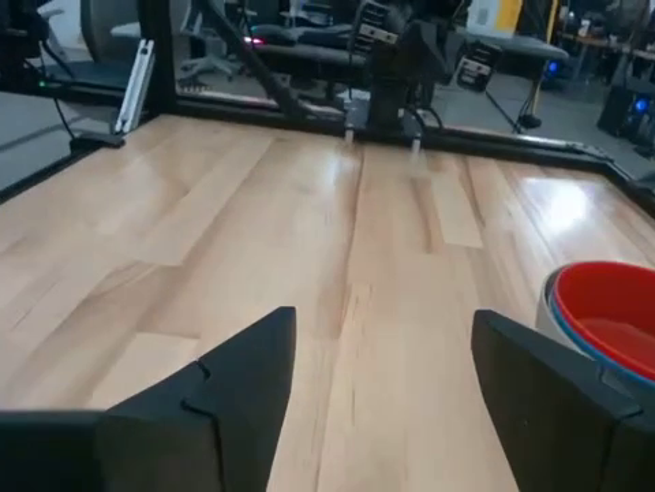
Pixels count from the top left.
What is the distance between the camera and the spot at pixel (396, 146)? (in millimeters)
700 millimeters
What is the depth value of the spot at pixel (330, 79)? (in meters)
1.043 meters
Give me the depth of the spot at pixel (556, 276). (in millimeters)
291 millimeters
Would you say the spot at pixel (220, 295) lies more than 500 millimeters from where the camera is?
no
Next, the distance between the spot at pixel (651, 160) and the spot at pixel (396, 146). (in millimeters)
3968 millimeters
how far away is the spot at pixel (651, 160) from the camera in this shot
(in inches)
141.6 inches
